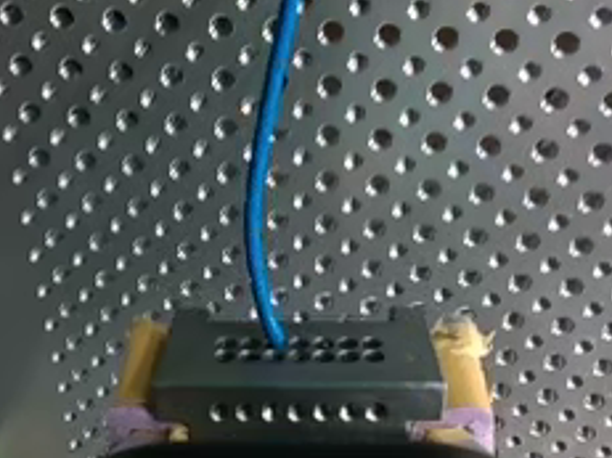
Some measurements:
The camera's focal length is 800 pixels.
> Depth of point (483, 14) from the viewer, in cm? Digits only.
27.4
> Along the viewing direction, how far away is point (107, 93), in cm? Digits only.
30.7
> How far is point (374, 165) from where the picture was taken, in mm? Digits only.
307
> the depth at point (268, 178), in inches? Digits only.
12.5
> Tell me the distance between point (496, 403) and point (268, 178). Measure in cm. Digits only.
14.8
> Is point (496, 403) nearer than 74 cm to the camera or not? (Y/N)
Y
